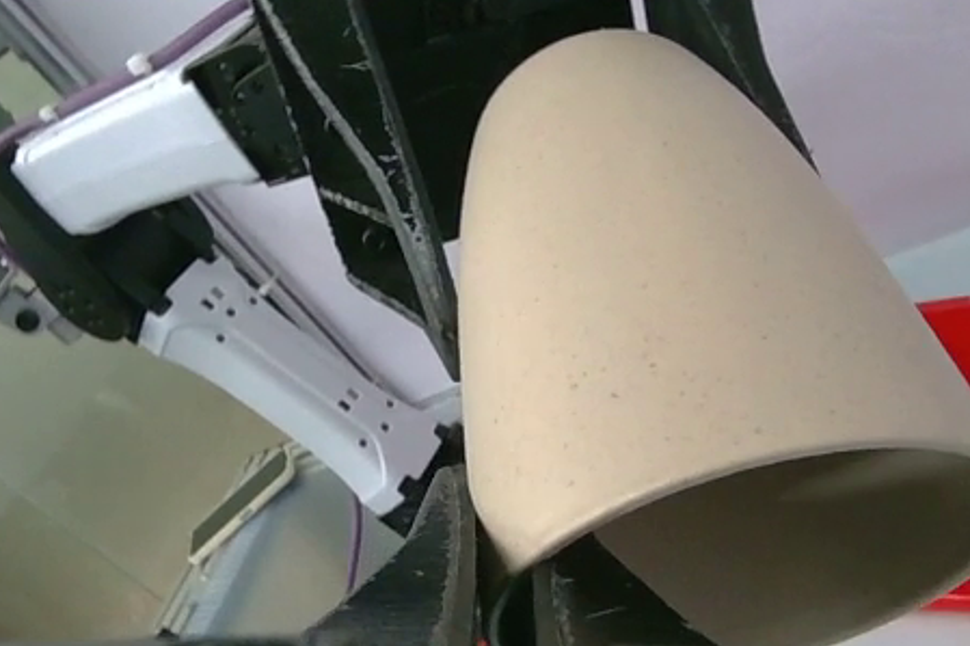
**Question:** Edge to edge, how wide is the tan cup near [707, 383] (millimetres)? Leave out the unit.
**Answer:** 72

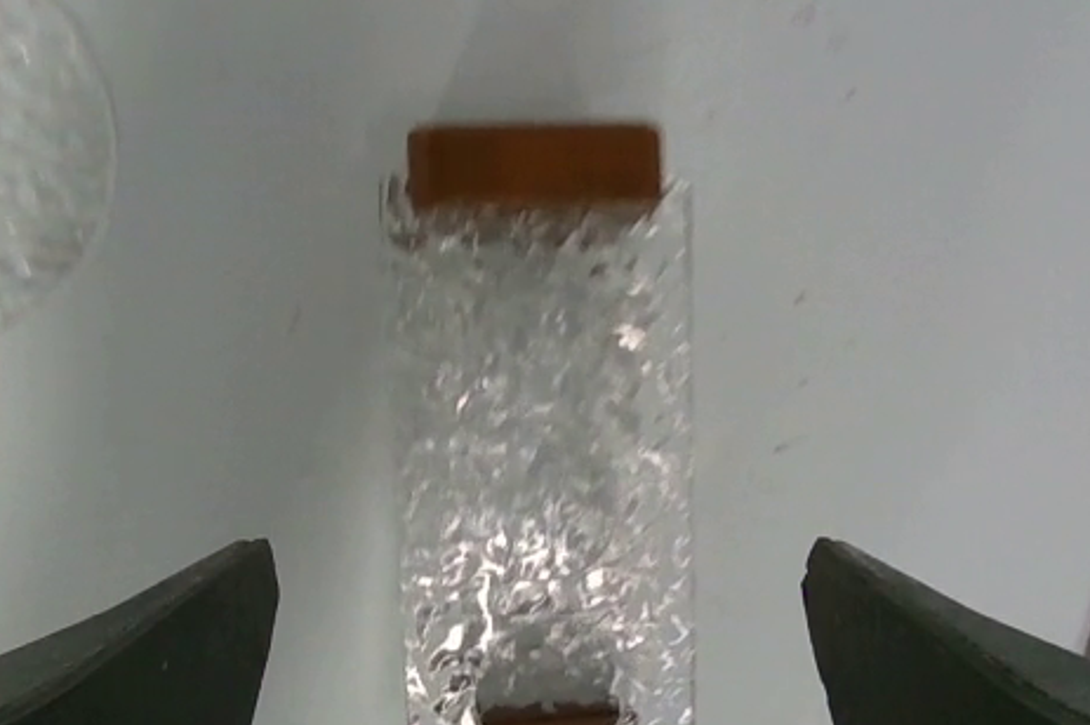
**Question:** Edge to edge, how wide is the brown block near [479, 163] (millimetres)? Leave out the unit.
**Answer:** 19

